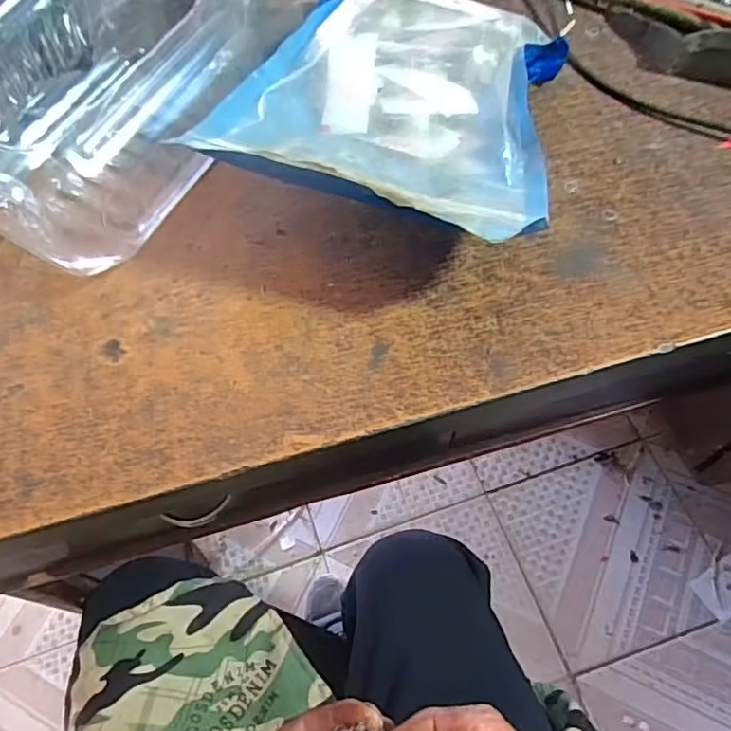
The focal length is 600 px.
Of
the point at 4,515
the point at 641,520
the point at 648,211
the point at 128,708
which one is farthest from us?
the point at 641,520

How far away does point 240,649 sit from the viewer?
49.1 centimetres

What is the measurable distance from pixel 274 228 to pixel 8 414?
0.152 meters

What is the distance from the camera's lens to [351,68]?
310mm

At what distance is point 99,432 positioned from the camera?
0.253m

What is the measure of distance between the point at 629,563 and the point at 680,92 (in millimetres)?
870

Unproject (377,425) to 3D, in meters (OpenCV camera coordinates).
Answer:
(0.005, 0.025, 0.251)

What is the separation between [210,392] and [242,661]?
12.92 inches

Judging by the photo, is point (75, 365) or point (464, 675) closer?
point (75, 365)

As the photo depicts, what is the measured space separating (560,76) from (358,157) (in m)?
0.152

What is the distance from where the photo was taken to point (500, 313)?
0.277 metres

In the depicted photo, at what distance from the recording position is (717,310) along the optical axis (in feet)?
0.900

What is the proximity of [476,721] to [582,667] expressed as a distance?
81.9 centimetres

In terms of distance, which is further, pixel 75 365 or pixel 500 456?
pixel 500 456

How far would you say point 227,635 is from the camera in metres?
0.493

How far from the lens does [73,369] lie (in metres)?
0.268

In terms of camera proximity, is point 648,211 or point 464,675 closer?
point 648,211

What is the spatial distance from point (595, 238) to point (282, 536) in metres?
0.871

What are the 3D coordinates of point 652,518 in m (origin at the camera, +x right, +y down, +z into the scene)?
(0.502, 0.268, 1.054)

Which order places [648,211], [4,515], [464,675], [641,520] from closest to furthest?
[4,515]
[648,211]
[464,675]
[641,520]

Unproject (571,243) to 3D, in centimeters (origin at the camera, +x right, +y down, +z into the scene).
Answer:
(10.0, -5.9, 29.5)

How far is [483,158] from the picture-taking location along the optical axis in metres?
0.302

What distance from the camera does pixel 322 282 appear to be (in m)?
0.288
